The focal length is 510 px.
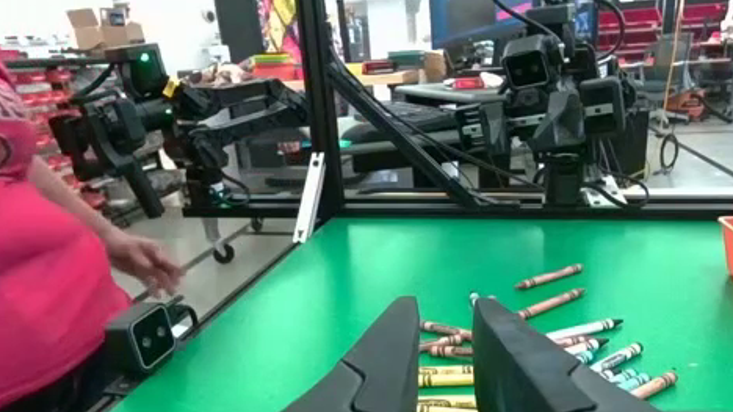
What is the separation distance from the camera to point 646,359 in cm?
40.3

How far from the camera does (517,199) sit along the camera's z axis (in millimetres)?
778

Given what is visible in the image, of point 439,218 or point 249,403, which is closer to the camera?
point 249,403

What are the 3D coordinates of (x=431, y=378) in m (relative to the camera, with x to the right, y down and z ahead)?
(0.053, 0.141, 0.407)

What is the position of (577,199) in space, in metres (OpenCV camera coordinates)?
(0.310, -0.009, 0.735)

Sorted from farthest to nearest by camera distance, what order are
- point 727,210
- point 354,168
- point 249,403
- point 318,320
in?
point 354,168, point 727,210, point 318,320, point 249,403

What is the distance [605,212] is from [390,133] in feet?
1.118

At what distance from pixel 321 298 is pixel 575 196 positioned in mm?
409

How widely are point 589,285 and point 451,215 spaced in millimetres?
282

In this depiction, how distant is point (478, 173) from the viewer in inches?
31.83

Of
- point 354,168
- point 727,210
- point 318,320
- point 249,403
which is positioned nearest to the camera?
point 249,403

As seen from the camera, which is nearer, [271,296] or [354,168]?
[271,296]

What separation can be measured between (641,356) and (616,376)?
0.149 feet

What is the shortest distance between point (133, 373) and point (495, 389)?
445mm

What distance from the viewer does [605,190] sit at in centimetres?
75.0

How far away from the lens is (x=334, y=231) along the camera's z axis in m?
0.776

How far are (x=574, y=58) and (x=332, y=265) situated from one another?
0.378 meters

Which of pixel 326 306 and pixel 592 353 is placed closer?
pixel 592 353

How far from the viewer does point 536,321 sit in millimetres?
480

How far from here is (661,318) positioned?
1.498 ft

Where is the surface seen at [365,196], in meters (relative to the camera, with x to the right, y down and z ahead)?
(0.000, -0.015, 0.874)

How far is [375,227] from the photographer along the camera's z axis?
0.774m

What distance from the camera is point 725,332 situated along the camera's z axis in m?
0.426
